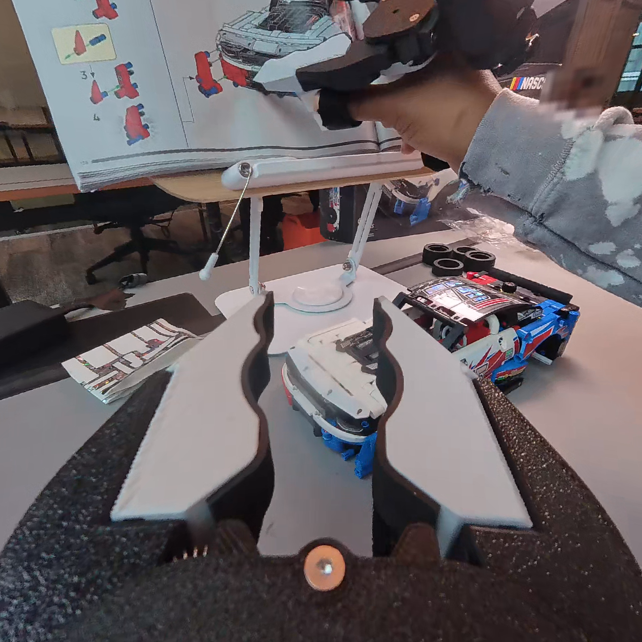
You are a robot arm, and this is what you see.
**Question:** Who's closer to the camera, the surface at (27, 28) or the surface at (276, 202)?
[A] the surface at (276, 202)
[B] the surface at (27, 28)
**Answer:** B

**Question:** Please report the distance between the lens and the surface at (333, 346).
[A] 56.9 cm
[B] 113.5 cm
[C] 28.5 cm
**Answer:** C

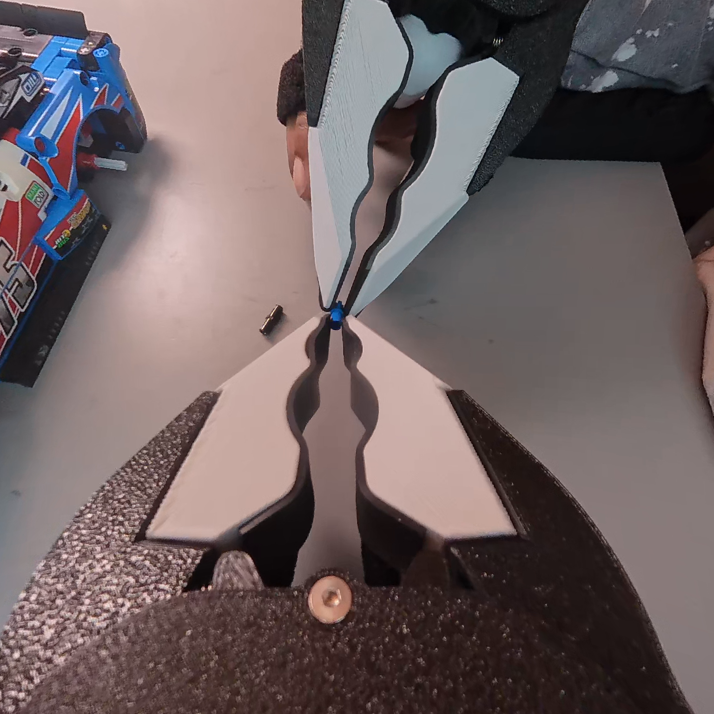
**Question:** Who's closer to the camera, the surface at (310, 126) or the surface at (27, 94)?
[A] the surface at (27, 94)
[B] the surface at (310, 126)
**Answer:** B

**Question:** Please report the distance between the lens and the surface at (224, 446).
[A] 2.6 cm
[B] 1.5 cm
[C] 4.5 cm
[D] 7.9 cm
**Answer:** D

